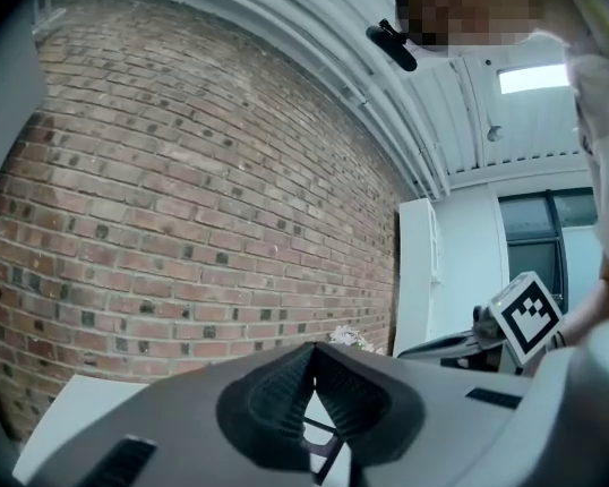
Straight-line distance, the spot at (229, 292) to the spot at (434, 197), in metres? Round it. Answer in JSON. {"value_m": 2.80}
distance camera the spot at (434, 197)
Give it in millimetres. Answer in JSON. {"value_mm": 2108}
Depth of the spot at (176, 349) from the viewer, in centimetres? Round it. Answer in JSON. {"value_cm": 37}
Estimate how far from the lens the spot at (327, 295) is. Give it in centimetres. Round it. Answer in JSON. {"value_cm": 79}
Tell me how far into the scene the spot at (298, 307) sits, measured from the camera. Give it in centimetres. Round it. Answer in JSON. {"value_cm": 67}
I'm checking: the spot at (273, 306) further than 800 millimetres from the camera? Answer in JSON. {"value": false}
